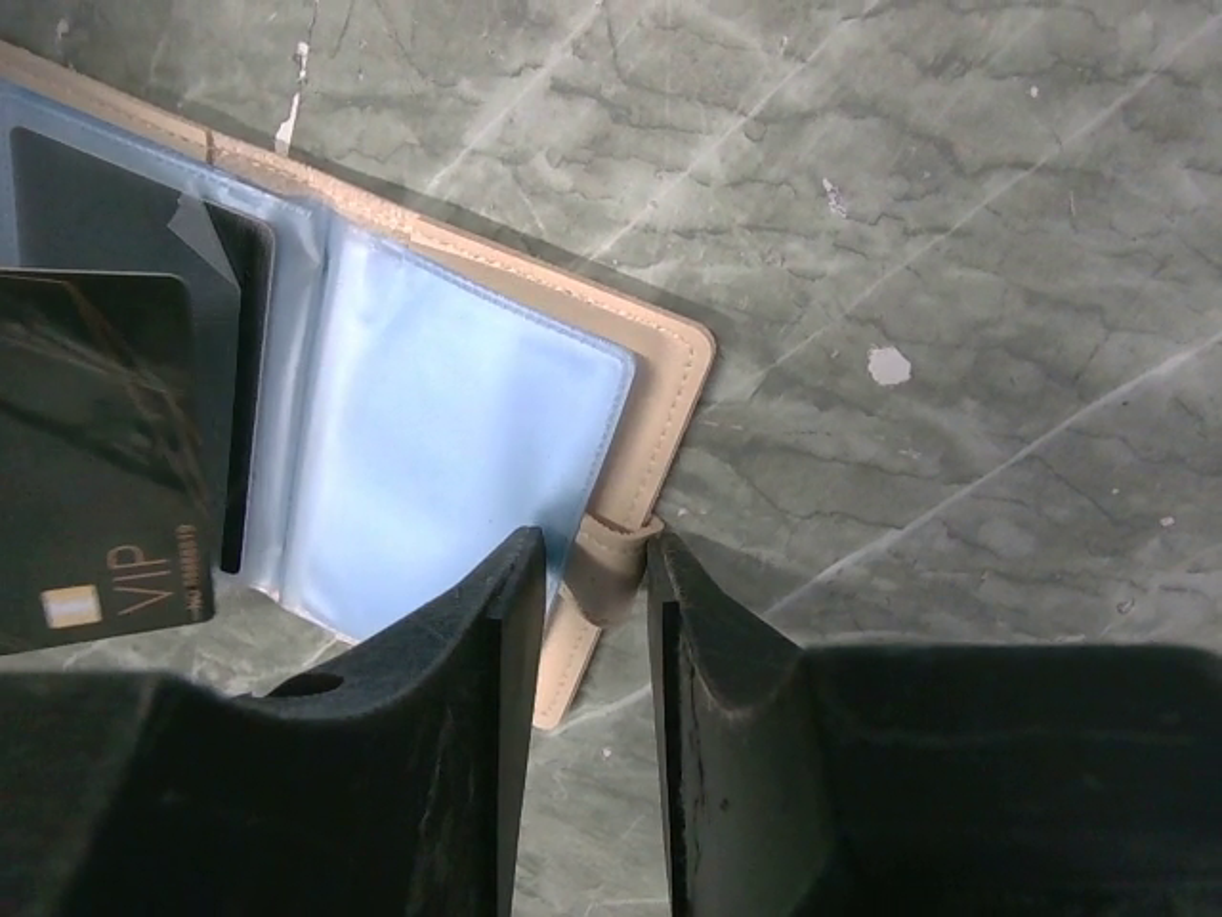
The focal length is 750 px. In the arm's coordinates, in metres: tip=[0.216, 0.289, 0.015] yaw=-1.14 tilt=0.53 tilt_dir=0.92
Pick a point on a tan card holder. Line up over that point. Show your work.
Tan card holder: at (673, 348)
Spot straight below the gripper: (610, 536)
Error right in the picture ≈ 0.011 m
Error up in the picture ≈ 0.038 m
Picture right, in the arm's axes = (cos(yaw), sin(yaw)) = (cos(-1.14), sin(-1.14)) = (0.418, -0.909)
Picture up, in the arm's axes = (-sin(yaw), cos(yaw)) = (0.909, 0.418)
Move = error right × picture right + error up × picture up = 0.011 × (0.418, -0.909) + 0.038 × (0.909, 0.418) = (0.039, 0.006) m
Target = tip + move = (0.216, 0.289) + (0.039, 0.006) = (0.255, 0.295) m
Length of the move = √(0.039² + 0.006²) = 0.039 m
Lined up before moving (within 0.02 m)? 0.039 ≥ 0.02, so no
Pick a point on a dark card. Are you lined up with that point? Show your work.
Dark card: at (104, 511)
Spot straight below the gripper: (610, 536)
Error right in the picture ≈ -0.094 m
Error up in the picture ≈ 0.006 m
Picture right, in the arm's axes = (cos(yaw), sin(yaw)) = (cos(-1.14), sin(-1.14)) = (0.418, -0.909)
Picture up, in the arm's axes = (-sin(yaw), cos(yaw)) = (0.909, 0.418)
Move = error right × picture right + error up × picture up = -0.094 × (0.418, -0.909) + 0.006 × (0.909, 0.418) = (-0.034, 0.088) m
Target = tip + move = (0.216, 0.289) + (-0.034, 0.088) = (0.182, 0.377) m
Length of the move = √((-0.034)² + 0.088²) = 0.094 m
Lined up (within 0.02 m)? 0.094 ≥ 0.02, so no
